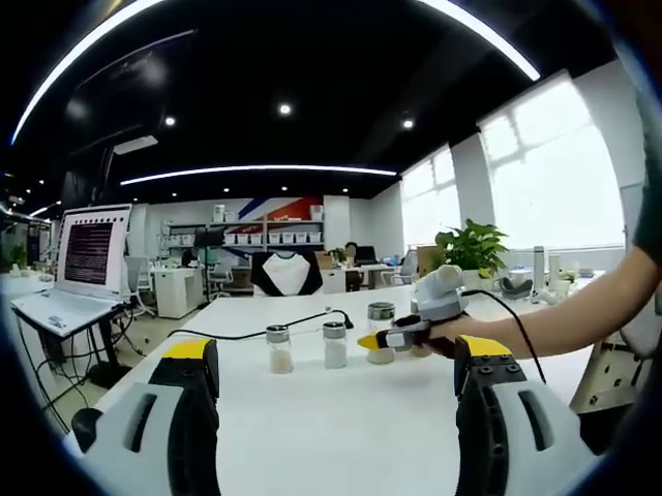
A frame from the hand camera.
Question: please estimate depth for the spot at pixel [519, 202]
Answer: 1795 millimetres

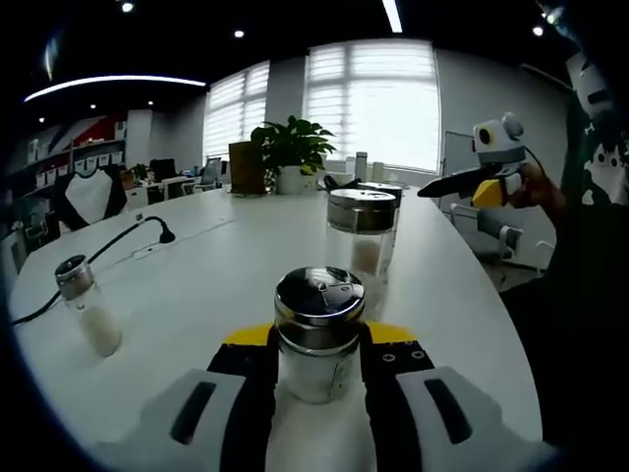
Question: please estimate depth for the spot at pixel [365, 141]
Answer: 2226 millimetres

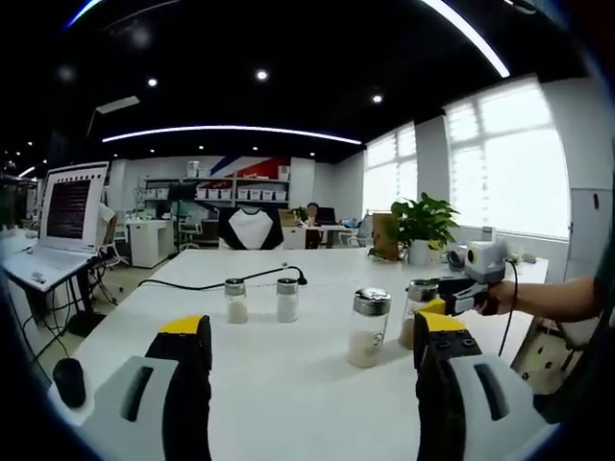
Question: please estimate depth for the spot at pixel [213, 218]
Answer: 4599 millimetres

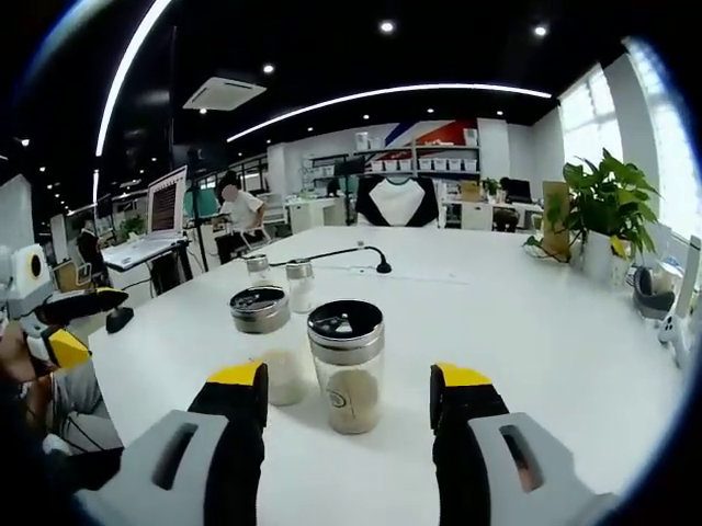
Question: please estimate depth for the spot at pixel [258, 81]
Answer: 2153 millimetres

